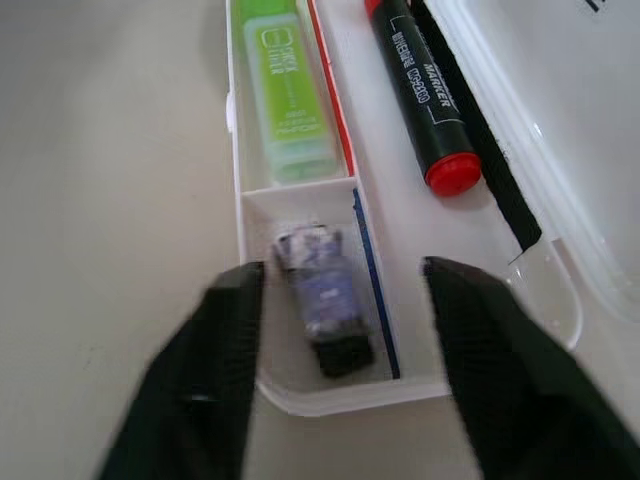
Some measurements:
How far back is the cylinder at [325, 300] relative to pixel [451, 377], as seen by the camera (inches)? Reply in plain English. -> Roughly 1.0 inches.
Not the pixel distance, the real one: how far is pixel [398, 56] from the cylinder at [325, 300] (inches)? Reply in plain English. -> Roughly 3.8 inches in a straight line.
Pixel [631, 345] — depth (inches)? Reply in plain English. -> The depth is 4.3 inches.
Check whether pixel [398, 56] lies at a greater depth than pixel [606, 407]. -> Yes.
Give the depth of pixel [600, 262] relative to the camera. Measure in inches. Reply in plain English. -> The depth is 4.7 inches.
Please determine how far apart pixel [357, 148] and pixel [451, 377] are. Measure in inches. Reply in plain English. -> Best guess: 3.6 inches.
